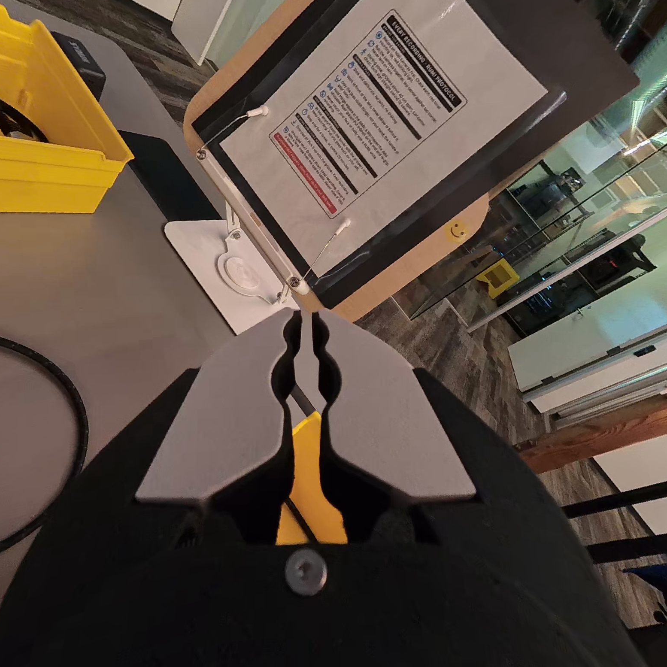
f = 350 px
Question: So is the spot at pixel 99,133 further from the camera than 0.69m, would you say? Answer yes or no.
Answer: No.

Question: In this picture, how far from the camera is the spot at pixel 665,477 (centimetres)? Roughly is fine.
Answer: Approximately 409cm.

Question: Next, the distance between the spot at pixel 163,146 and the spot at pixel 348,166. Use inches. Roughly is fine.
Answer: Looks like 16in.

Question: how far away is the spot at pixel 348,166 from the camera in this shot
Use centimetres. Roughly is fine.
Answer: 39cm or so.

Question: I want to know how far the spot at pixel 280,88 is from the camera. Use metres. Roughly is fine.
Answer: Estimated at 0.39m.

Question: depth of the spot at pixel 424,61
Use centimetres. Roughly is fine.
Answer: Somewhere near 36cm.

